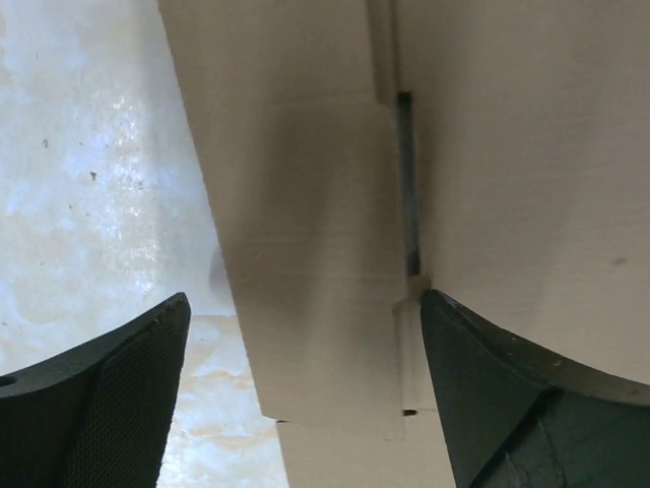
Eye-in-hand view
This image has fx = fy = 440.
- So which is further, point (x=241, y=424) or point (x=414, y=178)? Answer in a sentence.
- That would be point (x=241, y=424).
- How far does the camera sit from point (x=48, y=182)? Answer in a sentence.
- I'd estimate 14.7 cm.
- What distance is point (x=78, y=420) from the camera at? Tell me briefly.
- Around 7.6 cm.
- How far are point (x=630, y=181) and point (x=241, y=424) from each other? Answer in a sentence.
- That's roughly 17.0 cm.
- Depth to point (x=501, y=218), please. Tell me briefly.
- About 14.5 cm from the camera.
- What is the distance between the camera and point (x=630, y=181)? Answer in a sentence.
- The camera is 14.0 cm from point (x=630, y=181).
